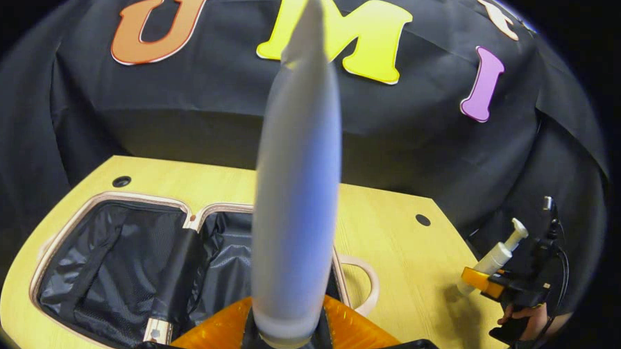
Prompt: Tell me the distance from the viewpoint to the spot at (278, 220).
A. 7 centimetres
B. 12 centimetres
Response: A

Prompt: What is the Euclidean distance between the wooden table at (388, 256) and the spot at (278, 220)?
A. 41 centimetres
B. 29 centimetres
Response: A

Prompt: Say how far the spot at (193, 264) is from the spot at (280, 180).
A. 16 centimetres
B. 23 centimetres
C. 53 centimetres
D. 35 centimetres
Response: B

